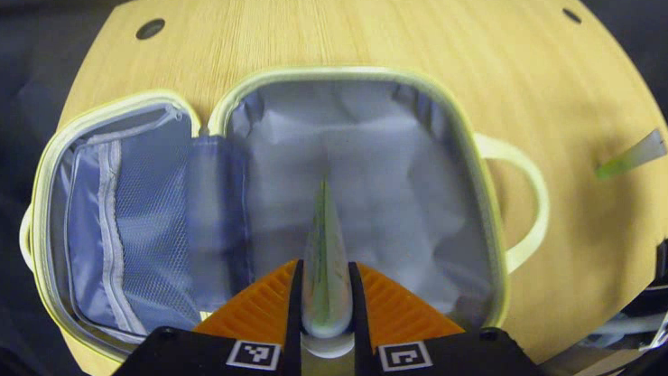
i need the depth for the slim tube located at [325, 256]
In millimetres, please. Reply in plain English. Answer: The camera is separated from the slim tube located at [325, 256] by 131 mm.
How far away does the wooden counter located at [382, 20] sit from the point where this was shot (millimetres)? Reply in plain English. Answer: The camera sees the wooden counter located at [382, 20] at a depth of 363 mm.
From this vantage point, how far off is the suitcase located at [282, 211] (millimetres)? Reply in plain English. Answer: The camera's distance to the suitcase located at [282, 211] comes out to 275 mm.
